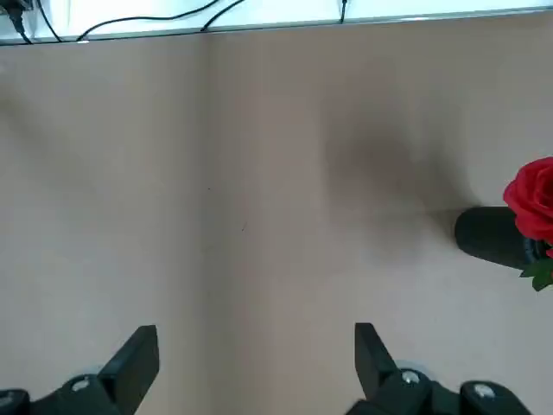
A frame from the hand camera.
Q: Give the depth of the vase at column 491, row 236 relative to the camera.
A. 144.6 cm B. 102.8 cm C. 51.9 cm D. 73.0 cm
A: C
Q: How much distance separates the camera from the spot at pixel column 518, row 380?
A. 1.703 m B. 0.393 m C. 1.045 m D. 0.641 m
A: D
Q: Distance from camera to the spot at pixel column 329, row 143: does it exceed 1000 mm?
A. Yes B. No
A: B
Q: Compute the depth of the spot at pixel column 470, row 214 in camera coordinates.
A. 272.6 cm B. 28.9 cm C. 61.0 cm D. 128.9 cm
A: C
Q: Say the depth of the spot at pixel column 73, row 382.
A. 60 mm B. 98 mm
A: B
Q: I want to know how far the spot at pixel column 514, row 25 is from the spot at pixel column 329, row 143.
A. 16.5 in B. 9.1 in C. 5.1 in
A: A
